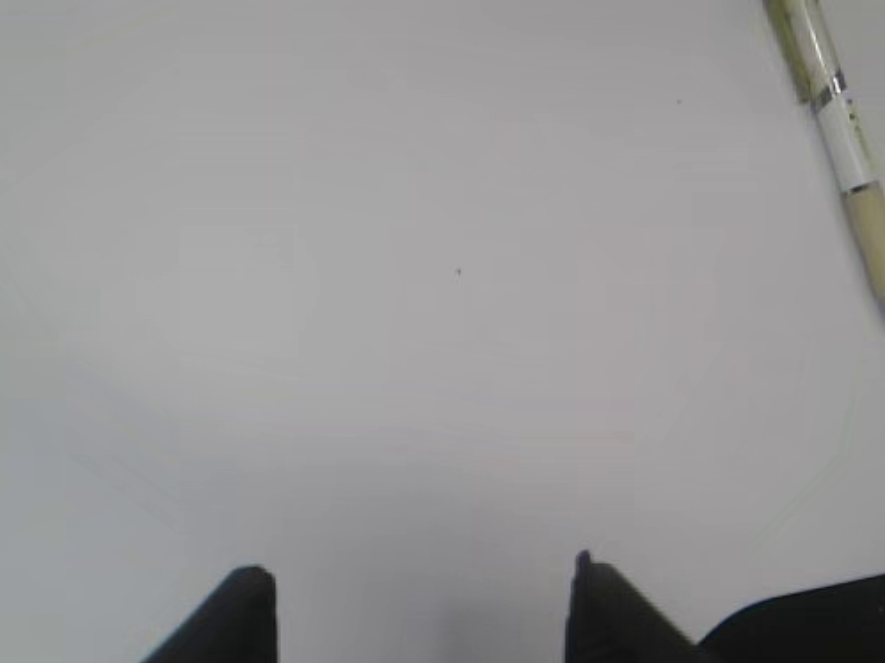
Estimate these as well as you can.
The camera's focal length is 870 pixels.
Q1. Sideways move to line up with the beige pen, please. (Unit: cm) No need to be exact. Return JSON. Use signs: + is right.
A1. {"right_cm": 13}

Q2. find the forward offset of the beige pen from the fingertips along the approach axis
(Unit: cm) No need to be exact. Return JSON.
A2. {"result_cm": 22}

